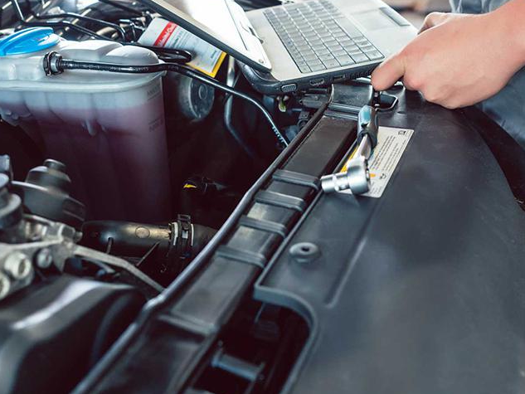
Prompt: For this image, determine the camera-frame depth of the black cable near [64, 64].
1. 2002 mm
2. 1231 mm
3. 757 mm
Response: 3

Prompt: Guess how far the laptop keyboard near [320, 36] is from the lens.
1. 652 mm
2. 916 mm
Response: 2

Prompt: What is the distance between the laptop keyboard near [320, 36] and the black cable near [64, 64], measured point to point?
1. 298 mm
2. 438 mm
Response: 1

